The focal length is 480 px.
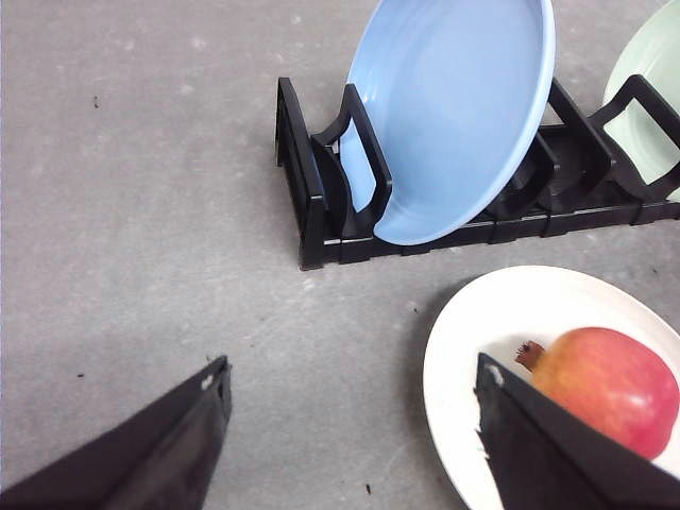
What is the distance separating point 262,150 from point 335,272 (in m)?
0.138

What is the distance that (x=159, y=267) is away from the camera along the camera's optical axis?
34.0 cm

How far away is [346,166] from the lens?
394mm

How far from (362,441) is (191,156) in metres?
0.265

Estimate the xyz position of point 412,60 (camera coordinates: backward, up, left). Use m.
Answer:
(-0.374, 0.150, -0.046)

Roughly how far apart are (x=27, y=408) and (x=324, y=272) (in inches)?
7.82

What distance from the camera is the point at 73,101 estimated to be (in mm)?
419

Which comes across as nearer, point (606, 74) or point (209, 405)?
point (209, 405)

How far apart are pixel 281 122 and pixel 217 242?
10.8 centimetres

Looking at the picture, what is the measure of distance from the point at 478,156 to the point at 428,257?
0.104 metres

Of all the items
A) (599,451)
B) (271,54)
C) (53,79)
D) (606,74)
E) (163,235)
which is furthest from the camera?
(606,74)

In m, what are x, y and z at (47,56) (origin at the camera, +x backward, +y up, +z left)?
(-0.447, 0.183, 0.283)

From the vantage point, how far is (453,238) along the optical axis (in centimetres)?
38.3

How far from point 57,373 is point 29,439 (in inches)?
1.52

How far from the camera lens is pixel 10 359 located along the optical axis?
0.289 m

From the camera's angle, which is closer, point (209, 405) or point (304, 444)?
point (209, 405)

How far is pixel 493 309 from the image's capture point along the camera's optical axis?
0.346 m

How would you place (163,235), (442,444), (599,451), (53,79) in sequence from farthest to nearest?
(53,79) > (163,235) > (442,444) > (599,451)

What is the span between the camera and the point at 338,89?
0.486 meters

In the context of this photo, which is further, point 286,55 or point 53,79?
point 286,55

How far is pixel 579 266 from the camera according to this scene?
40.0cm

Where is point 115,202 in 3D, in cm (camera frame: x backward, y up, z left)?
(-36.6, 3.9, 18.0)

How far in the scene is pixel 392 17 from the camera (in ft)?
1.210
